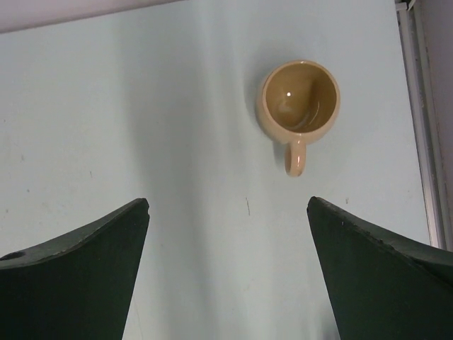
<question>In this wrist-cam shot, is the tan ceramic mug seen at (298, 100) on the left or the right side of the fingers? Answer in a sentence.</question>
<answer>Pretty sure it's right.</answer>
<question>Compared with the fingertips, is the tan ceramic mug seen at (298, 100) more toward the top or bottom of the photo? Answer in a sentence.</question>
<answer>The tan ceramic mug seen at (298, 100) is nearer the top of the photo than the fingertips.</answer>
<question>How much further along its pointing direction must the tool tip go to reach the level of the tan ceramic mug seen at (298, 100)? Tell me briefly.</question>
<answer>Estimated 9.2 inches.</answer>
